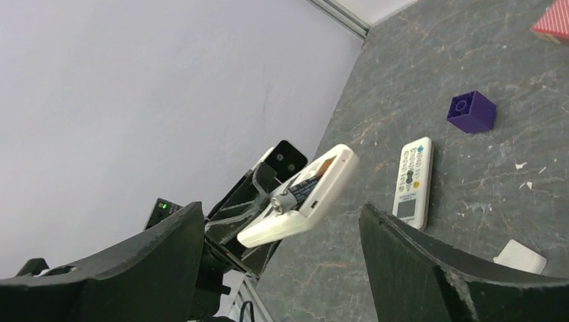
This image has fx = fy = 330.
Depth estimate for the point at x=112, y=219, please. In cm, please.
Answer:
About 72.9 centimetres from the camera.
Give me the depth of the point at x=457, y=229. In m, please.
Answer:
It's about 0.362 metres away.
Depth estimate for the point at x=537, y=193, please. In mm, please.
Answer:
Somewhere near 305 millimetres.
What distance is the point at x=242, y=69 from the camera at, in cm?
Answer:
81.3 centimetres, roughly.
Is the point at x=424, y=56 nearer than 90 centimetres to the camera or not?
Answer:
yes
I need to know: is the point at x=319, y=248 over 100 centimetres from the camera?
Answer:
no
